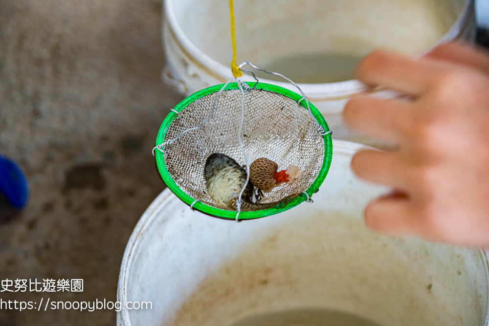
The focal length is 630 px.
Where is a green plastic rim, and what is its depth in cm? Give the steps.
Position in the image: (233, 212)
Edge pixels: (156, 160), (332, 151)
Size in pixels = √((332 - 156)² + (160 - 151)²) = 176 px
Real size ≈ 12.3 cm
Distance from the camera = focal length × real size / size in pixels = 630 × 12.3 / 176 = 44.0 cm
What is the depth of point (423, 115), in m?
0.348
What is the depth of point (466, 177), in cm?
34.6
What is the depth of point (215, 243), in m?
0.577
